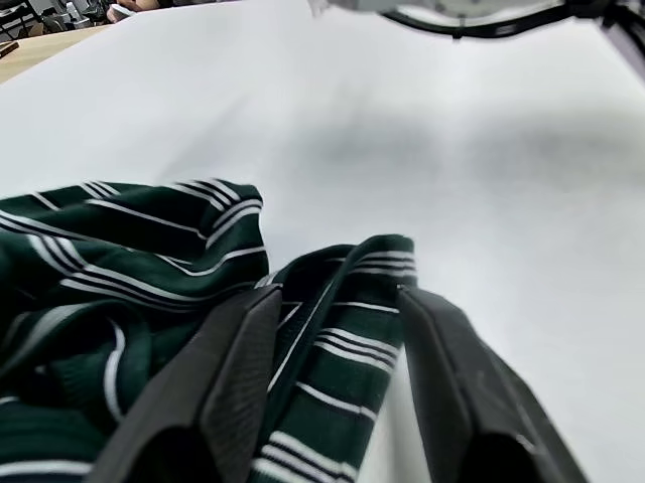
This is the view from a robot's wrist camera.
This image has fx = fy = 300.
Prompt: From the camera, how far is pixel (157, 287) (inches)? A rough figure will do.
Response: 4 in

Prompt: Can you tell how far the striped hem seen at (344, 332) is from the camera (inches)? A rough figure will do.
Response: 4 in

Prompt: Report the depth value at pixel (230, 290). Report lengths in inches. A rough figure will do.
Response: 4 in

